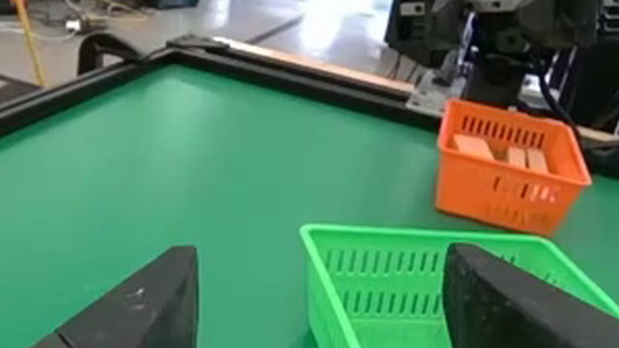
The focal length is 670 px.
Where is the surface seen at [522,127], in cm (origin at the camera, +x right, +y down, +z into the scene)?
(18.6, -4.1, 60.7)

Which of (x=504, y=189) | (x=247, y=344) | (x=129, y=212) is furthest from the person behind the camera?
(x=504, y=189)

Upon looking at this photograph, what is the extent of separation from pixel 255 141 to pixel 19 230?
0.250m

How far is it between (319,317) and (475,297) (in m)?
0.254

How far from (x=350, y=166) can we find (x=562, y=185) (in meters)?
0.173

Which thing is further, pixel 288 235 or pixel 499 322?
pixel 288 235

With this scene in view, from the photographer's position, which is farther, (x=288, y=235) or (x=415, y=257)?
(x=288, y=235)

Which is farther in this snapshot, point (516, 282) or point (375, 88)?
point (375, 88)

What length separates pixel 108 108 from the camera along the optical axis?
2.032 ft

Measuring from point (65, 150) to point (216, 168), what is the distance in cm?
12.3

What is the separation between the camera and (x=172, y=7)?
4.089 meters

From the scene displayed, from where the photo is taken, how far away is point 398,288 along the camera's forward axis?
393 mm

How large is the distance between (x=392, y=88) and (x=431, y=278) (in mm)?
406

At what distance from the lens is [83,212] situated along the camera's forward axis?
0.445 metres

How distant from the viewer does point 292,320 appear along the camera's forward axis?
38.4 cm

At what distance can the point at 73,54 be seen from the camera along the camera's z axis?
3.160 meters

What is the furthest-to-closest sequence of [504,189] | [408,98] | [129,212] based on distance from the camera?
1. [408,98]
2. [504,189]
3. [129,212]

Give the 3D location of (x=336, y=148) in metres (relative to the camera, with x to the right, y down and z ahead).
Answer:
(0.024, -0.024, 0.631)

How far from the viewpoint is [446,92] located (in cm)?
76.1

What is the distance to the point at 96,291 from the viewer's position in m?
0.372

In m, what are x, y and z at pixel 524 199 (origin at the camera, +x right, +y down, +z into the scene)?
(0.162, 0.020, 0.524)

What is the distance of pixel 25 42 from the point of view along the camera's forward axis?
10.710 feet

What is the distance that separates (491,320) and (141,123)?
54.7 centimetres
